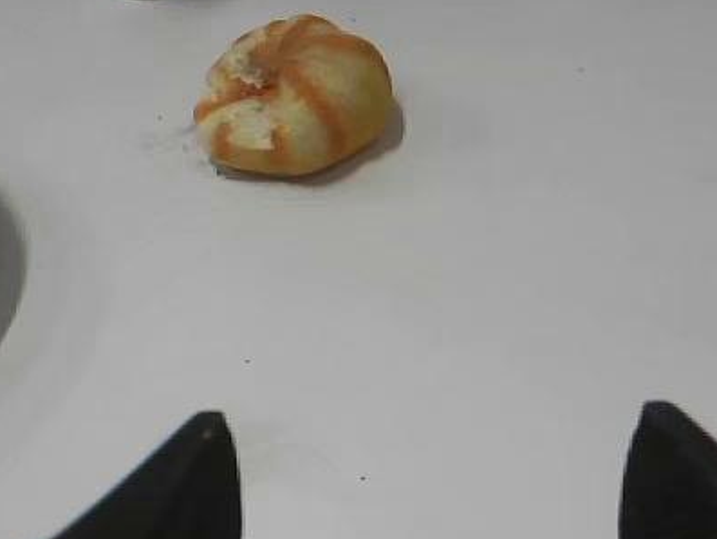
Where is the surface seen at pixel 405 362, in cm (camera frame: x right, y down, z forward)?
(2.0, 4.0, 37.5)

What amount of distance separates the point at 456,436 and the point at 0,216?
0.258m

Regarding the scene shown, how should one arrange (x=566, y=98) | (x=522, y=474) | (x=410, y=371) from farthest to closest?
1. (x=566, y=98)
2. (x=410, y=371)
3. (x=522, y=474)

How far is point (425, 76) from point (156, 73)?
15.3cm

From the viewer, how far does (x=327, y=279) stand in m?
0.411

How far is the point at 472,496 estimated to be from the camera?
33.2 centimetres

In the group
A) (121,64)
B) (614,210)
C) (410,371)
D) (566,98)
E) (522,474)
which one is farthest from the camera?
(121,64)

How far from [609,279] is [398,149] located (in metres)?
0.134

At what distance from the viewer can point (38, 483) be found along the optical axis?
36.4cm

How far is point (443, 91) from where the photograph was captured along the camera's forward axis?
1.592ft

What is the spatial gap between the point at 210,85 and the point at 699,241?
24.9 cm

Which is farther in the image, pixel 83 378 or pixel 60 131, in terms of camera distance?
pixel 60 131

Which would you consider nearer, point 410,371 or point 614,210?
point 410,371

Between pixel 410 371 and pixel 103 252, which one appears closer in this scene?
pixel 410 371

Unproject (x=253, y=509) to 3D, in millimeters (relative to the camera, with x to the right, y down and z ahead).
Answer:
(-40, 92, 343)

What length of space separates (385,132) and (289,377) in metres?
0.154

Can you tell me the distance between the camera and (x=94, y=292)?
42.4 cm

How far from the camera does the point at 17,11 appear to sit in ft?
1.882

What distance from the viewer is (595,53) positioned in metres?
0.491

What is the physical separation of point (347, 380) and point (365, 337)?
0.023 metres

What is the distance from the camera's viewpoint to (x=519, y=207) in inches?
16.67

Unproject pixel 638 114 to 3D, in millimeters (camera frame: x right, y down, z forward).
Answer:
(146, -81, 455)

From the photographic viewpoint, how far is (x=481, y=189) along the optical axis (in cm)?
43.5
